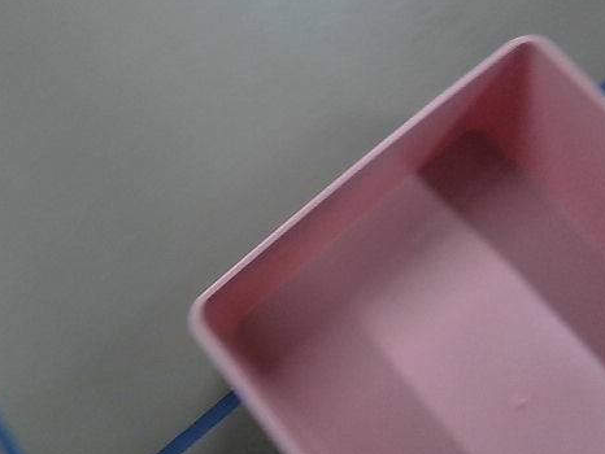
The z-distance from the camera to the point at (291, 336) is 40 cm.
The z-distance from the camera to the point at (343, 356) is 39 cm.
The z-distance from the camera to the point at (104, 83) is 44 cm.
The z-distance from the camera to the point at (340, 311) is 40 cm.
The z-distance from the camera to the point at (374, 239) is 41 cm.
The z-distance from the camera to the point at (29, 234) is 41 cm.
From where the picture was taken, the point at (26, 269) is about 40 cm away.
